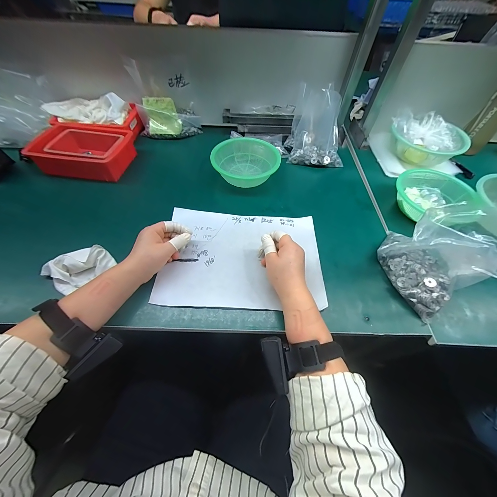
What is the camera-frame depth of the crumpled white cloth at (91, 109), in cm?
58.8
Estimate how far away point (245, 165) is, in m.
0.53
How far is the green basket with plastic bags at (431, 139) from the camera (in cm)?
58.5
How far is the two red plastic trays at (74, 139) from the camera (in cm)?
56.9
